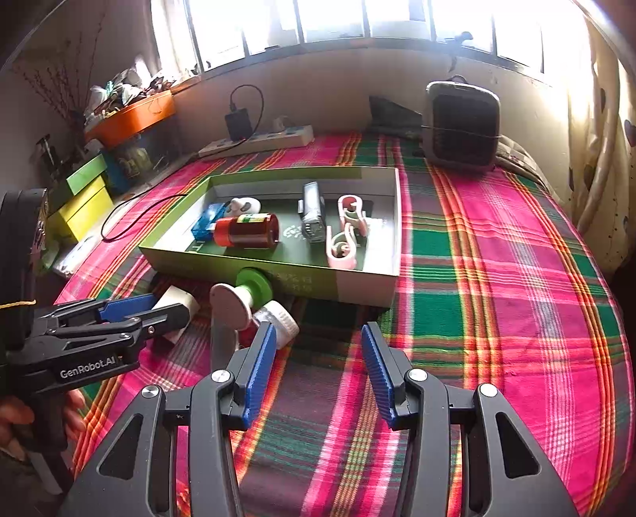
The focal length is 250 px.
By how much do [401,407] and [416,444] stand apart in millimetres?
19

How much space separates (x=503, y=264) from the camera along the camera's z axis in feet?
0.574

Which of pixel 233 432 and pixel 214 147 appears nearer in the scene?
pixel 233 432

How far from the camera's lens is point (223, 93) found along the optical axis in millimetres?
480

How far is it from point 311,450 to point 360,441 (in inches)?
1.07

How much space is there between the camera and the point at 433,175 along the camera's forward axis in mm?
300

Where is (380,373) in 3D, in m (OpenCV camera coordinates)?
(0.023, 0.042, 0.081)

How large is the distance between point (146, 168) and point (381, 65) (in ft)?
2.003

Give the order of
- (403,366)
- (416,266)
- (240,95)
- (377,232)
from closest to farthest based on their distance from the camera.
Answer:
(403,366)
(416,266)
(377,232)
(240,95)

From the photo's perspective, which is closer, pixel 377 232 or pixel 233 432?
pixel 233 432

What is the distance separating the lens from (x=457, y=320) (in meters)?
0.147

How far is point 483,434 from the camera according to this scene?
0.044m

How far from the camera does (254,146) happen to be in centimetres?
45.3

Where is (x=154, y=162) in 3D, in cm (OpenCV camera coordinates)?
(-43.6, -26.1, 51.1)

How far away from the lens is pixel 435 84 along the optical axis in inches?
9.80

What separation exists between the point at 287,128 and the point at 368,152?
206 millimetres

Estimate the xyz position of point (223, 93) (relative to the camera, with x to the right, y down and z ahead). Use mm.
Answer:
(-235, -416, 482)

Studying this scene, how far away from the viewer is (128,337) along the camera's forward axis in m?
0.093

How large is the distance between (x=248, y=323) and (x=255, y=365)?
67mm

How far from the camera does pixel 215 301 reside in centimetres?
15.1

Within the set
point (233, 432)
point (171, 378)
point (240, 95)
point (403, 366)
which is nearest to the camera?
point (403, 366)

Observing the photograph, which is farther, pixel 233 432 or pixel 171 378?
pixel 171 378

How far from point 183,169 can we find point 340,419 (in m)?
0.581
